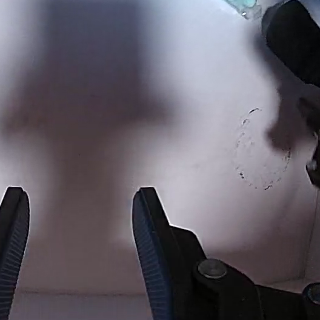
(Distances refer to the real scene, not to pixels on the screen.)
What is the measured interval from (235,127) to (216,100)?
0.097 ft

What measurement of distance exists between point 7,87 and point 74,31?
58 mm

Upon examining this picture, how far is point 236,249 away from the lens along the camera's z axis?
1.030ft

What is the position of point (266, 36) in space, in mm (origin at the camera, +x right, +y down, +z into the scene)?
(100, -105, 314)

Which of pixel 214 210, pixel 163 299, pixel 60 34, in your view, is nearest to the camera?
pixel 163 299

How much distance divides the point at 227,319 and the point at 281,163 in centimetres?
28.0

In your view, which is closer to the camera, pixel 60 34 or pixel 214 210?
pixel 60 34

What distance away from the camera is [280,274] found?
1.143ft

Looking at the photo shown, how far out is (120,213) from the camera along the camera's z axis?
0.250 meters

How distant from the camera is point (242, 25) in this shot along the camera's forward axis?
0.303 meters

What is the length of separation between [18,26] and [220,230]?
0.217 metres

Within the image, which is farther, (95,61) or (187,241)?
(95,61)

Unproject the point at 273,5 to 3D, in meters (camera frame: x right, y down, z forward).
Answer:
(0.113, -0.138, 0.319)

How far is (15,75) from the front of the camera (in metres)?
0.210

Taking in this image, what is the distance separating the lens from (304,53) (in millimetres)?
316

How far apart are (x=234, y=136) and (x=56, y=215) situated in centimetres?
15.5

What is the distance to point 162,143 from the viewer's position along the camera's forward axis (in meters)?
0.265

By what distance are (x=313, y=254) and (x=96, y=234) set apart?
24.2 centimetres

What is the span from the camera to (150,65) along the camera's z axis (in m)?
0.257

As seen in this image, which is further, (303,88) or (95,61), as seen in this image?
(303,88)

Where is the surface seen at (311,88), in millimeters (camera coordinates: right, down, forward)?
(158, -65, 356)

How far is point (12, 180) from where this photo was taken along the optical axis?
0.211 metres

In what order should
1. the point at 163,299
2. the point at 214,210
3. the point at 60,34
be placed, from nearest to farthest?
the point at 163,299
the point at 60,34
the point at 214,210
